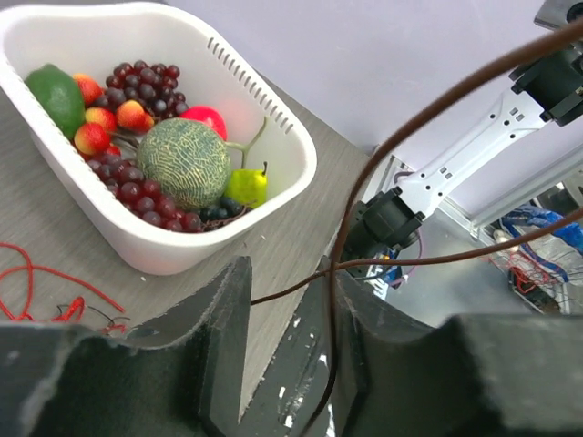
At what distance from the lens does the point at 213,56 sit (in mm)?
522

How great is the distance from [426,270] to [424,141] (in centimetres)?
29.1

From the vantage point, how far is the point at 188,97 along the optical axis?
0.58 metres

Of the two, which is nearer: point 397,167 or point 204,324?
point 204,324

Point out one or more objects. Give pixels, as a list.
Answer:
- brown strand [335, 264]

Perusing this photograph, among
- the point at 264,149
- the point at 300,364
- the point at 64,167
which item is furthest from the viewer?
the point at 264,149

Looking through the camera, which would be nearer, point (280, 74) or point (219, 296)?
point (219, 296)

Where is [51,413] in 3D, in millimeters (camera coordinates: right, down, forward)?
(-22, 18, 32)

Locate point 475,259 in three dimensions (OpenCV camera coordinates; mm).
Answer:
(396, 84, 771)

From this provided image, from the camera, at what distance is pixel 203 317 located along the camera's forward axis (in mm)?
83

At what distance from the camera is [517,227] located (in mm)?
817

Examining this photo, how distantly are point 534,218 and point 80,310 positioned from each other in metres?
0.86

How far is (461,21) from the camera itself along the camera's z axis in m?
0.61

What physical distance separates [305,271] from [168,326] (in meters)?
0.48

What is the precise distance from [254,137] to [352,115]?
1.164 feet

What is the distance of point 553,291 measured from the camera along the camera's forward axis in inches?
32.43

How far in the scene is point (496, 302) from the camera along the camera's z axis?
2.370 feet

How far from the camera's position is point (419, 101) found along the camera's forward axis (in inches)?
28.69
